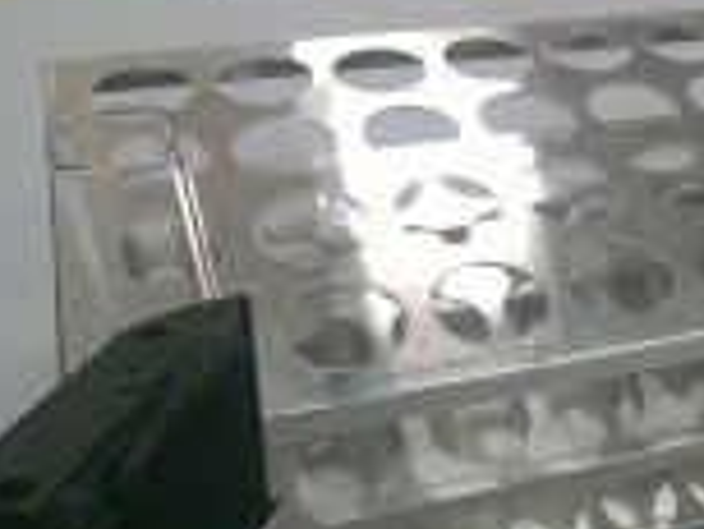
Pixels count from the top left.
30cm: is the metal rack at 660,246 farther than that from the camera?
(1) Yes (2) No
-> 2
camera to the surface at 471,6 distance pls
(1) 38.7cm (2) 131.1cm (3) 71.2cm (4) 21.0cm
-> 1
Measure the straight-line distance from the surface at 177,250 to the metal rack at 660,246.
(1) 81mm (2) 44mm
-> 1
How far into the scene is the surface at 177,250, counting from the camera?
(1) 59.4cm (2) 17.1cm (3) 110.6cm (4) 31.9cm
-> 2
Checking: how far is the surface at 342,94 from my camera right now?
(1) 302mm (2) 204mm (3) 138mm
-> 2
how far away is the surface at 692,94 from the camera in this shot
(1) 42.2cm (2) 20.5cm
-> 2
